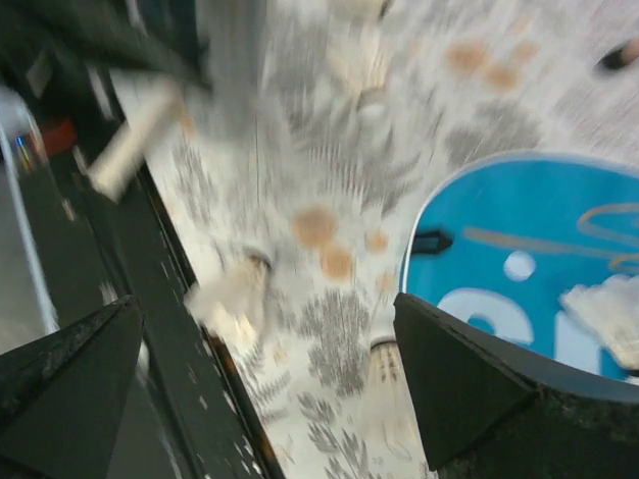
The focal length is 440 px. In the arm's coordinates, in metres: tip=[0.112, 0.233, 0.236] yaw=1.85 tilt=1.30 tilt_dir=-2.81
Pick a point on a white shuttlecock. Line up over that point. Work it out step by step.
White shuttlecock: pixel (627, 310)
Where the gripper would land: (318, 386)
Offset right in the image ≈ 0.205 m
Offset up in the image ≈ 0.035 m
Image right, in the arm's axes = (cos(yaw), sin(yaw)) = (cos(1.85), sin(1.85)) = (-0.276, 0.961)
Image up, in the arm's axes = (-sin(yaw), cos(yaw)) = (-0.961, -0.276)
Move = offset right · image right + offset up · image up = 0.205 · (-0.276, 0.961) + 0.035 · (-0.961, -0.276) = (-0.090, 0.187) m
Target = tip + move = (0.112, 0.233) + (-0.090, 0.187) = (0.022, 0.420) m
Length of the move = √((-0.090)² + 0.187²) = 0.208 m
Lined up already (within 0.02 m)? 0.208 ≥ 0.02, so no
